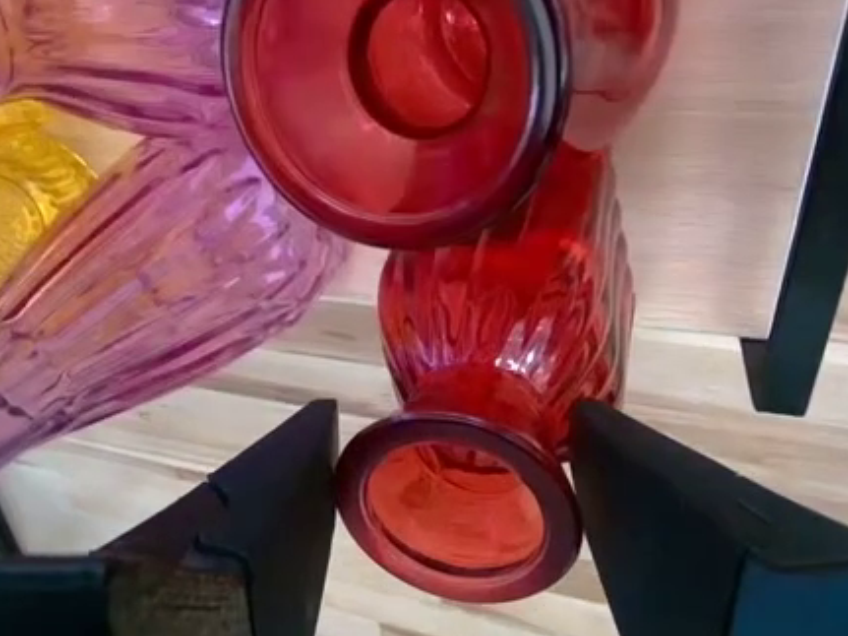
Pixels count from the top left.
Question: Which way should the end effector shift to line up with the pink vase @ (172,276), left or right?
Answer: Should be left.

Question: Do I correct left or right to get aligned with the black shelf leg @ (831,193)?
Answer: Should be right.

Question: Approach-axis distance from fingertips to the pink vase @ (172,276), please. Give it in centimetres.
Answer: 4.7cm ahead.

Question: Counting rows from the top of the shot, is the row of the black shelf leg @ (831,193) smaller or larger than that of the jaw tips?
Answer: The row number is smaller for the black shelf leg @ (831,193).

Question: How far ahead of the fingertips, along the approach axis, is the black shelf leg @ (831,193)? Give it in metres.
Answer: Close to 0.032m.

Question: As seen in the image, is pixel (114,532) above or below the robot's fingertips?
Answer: In the image, pixel (114,532) is below the robot's fingertips.

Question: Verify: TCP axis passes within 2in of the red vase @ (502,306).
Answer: Yes.

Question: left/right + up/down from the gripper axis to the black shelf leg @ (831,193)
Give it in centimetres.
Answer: It's 7.5cm to the right and 3.4cm up in the gripper's frame.

